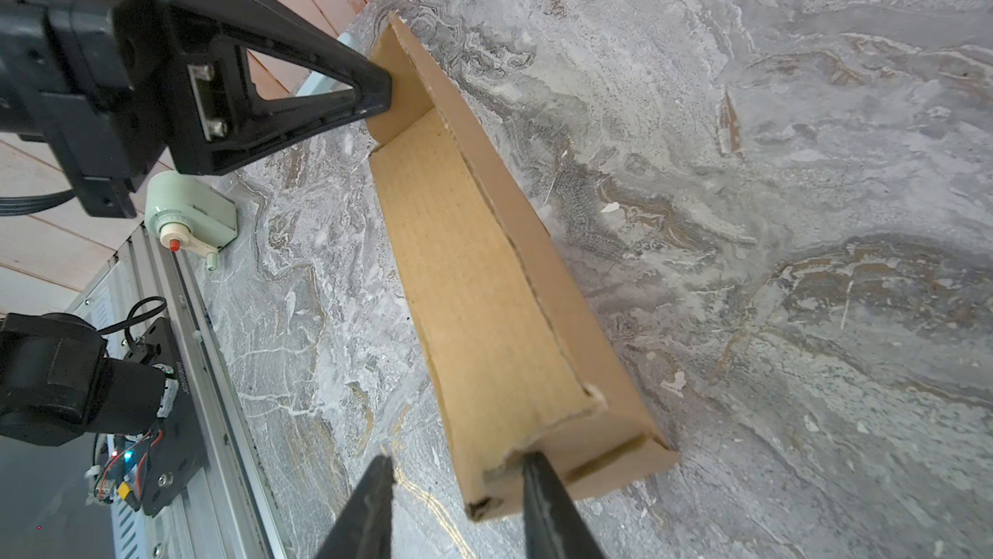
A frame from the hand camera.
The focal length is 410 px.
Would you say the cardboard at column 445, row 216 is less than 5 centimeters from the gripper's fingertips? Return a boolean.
False
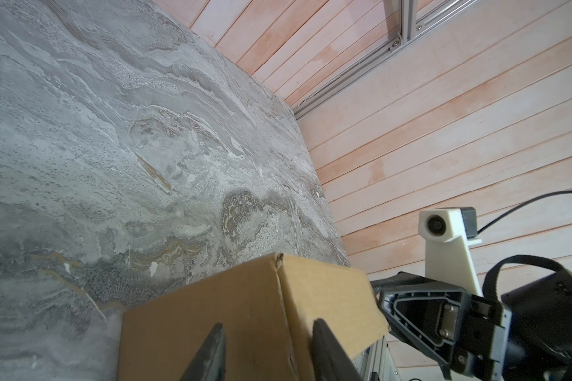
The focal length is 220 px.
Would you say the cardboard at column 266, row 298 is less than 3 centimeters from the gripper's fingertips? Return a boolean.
True
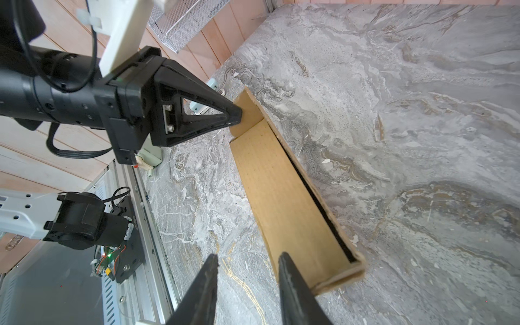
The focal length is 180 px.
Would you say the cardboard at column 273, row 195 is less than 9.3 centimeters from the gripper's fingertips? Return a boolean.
True
